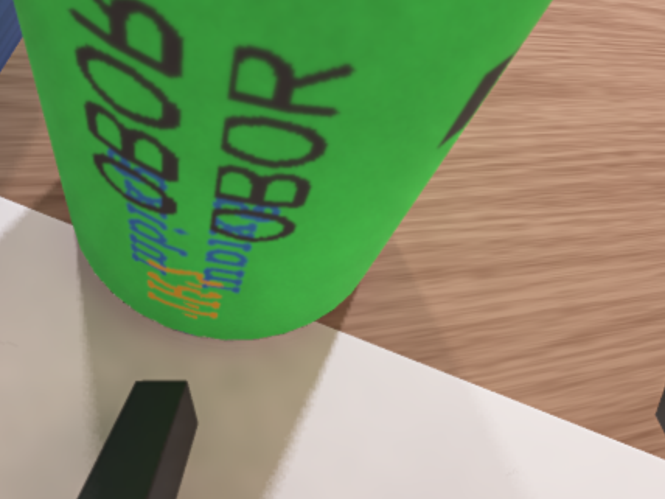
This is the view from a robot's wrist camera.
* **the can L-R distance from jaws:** Left 22 mm.
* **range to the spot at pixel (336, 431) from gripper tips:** 29 mm.
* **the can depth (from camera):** 66 mm.
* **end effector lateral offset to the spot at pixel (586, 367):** Right 47 mm.
